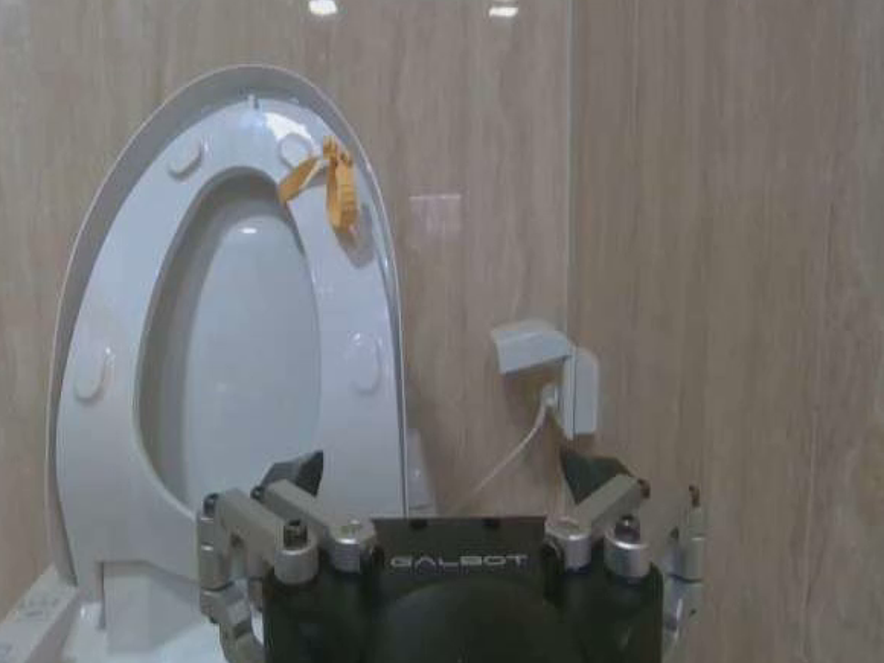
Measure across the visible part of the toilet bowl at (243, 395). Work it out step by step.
Actual span ≈ 39.5 cm
Endpoints: (55, 349), (410, 437)
Apparent span = sqrt((410 - 55)^2 + (437 - 349)^2) = 366 px
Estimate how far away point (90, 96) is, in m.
0.84
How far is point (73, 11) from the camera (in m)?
0.83
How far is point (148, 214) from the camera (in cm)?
56.7
